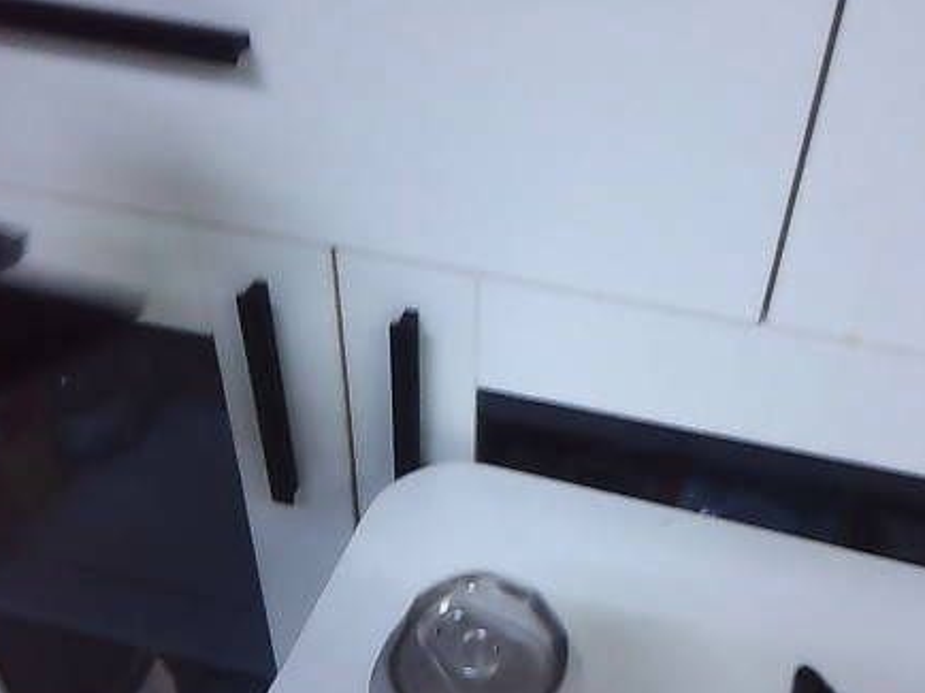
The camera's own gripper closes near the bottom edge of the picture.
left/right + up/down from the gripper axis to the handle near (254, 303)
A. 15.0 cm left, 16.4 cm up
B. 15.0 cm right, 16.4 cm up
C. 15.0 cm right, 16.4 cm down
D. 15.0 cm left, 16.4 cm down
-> D. 15.0 cm left, 16.4 cm down
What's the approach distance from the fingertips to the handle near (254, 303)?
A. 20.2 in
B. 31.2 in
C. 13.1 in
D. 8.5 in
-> C. 13.1 in
